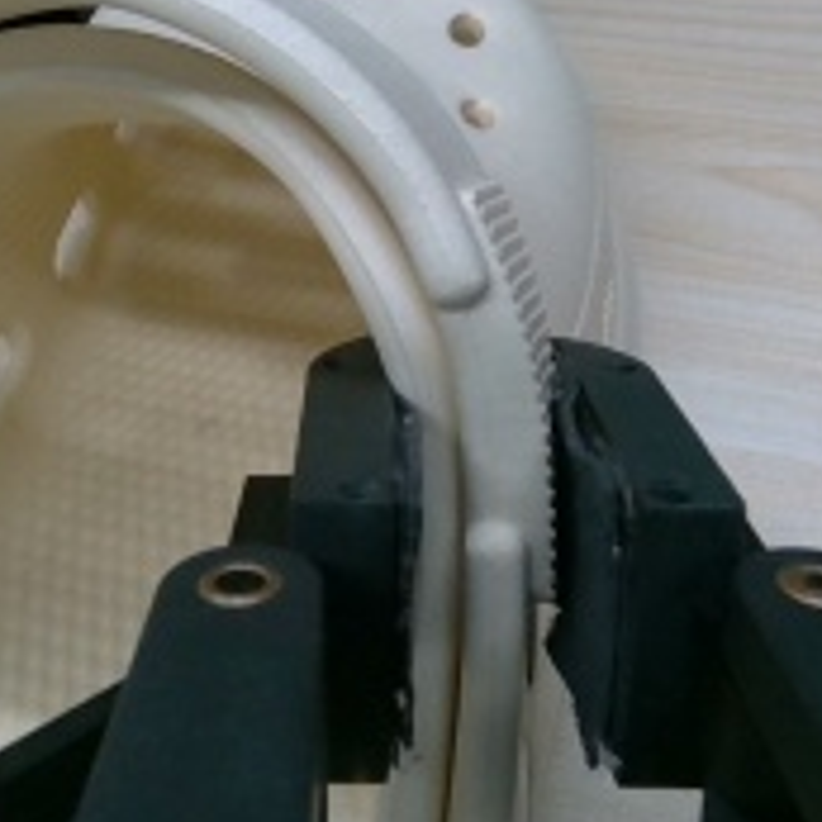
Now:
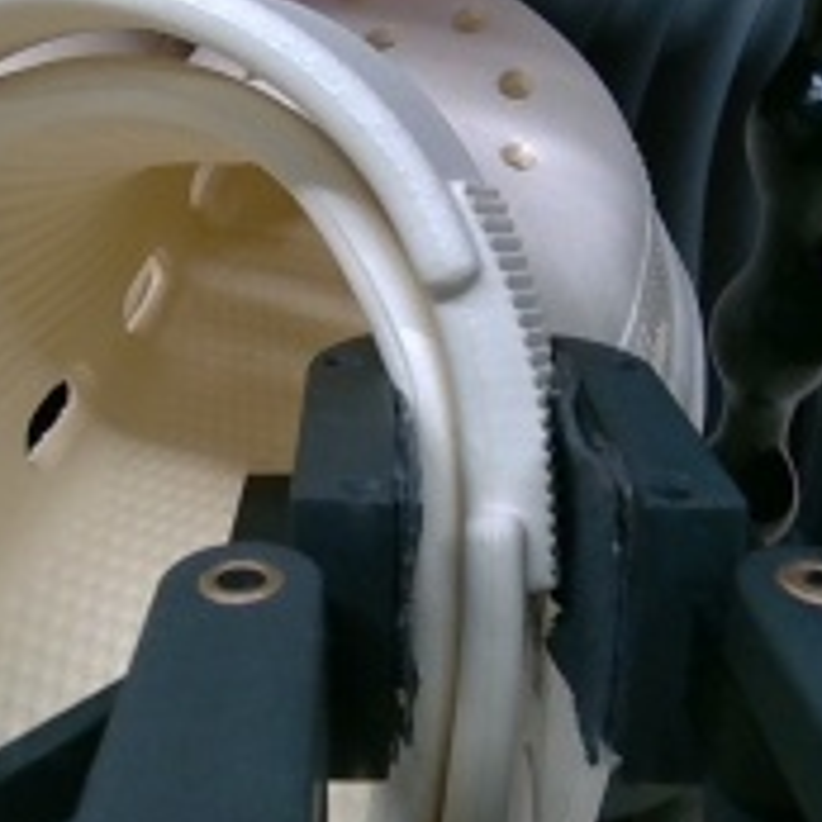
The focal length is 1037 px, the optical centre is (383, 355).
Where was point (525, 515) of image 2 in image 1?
moved
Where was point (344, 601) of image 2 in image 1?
on the gripper
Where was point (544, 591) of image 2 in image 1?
moved
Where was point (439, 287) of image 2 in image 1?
moved
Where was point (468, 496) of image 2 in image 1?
moved
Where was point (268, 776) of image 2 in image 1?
on the gripper
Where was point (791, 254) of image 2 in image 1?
moved
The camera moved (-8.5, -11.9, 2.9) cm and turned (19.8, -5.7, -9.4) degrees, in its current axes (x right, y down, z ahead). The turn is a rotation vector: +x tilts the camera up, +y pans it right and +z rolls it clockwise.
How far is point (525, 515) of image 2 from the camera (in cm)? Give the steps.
In image 1: it moved, so can't triangulate
Depth ≈ 8.7 cm
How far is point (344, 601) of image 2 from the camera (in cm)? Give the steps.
In image 1: it moves with the camera, so can't triangulate
Depth ≈ 7.7 cm
